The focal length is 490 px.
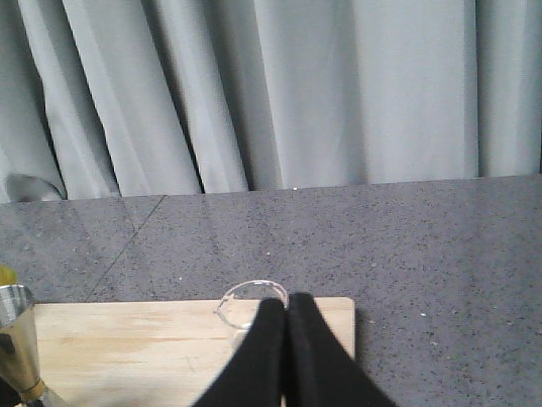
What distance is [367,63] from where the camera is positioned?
58.8cm

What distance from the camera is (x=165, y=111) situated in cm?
64.3

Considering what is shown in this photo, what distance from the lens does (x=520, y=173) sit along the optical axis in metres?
0.598

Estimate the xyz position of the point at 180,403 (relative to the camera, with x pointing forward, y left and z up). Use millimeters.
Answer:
(355, 64, -140)

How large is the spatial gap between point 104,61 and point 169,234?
0.222 metres

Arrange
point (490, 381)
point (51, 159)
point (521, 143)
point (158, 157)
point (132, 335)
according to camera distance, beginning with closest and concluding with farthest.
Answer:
point (490, 381), point (132, 335), point (521, 143), point (158, 157), point (51, 159)

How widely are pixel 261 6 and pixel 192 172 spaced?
9.74 inches

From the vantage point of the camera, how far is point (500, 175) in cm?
60.4

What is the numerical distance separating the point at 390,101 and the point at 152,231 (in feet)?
1.086

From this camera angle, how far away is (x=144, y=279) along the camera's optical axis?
1.730 feet

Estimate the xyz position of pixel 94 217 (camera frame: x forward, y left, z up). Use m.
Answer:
(0.673, 0.235, -0.019)

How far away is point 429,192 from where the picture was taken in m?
0.593

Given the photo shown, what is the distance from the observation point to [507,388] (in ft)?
1.118

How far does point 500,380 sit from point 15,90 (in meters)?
0.649

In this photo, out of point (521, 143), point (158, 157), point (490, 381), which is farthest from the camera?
point (158, 157)

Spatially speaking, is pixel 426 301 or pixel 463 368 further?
pixel 426 301

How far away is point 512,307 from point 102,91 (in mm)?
521

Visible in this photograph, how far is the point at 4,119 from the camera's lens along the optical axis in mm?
669

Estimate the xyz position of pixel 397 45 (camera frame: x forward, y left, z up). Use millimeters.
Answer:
(561, -144, 180)

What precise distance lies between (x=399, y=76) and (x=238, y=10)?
8.03 inches

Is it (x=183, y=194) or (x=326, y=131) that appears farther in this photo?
(x=183, y=194)

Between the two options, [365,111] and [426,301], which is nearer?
[426,301]

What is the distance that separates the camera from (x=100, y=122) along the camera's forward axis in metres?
0.681
